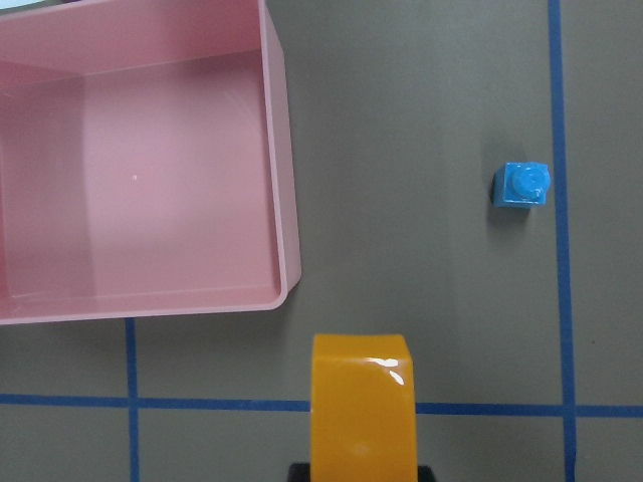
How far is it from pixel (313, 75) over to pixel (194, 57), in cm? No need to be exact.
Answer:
12 cm
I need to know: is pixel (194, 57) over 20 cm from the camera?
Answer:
yep
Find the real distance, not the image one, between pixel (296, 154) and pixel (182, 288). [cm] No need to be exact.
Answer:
17 cm
